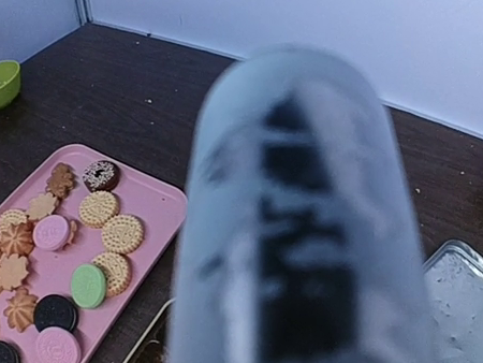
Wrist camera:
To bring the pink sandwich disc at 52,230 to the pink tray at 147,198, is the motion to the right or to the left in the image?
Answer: Right
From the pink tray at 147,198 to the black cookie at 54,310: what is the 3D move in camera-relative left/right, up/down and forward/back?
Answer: Left: 58mm; down: 94mm; back: 130mm
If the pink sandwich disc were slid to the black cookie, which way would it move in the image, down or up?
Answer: Down
